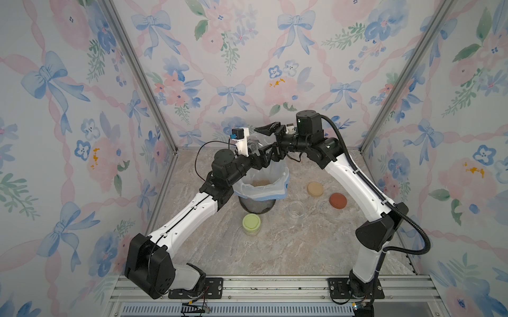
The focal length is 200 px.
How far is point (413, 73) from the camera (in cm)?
87.1
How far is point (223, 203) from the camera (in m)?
0.582
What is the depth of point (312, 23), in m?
0.774
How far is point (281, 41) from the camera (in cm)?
81.9
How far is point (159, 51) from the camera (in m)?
0.836
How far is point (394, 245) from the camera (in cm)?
86.8
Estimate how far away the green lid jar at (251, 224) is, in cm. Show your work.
Actual size ~ 10.1 cm
Edges: (251, 213), (251, 236)
Size in pixels = 236 - 213 = 23 px
Distance from the camera = focal length * actual size / size in pixels = 200 * 10.1 / 23 = 87.8 cm
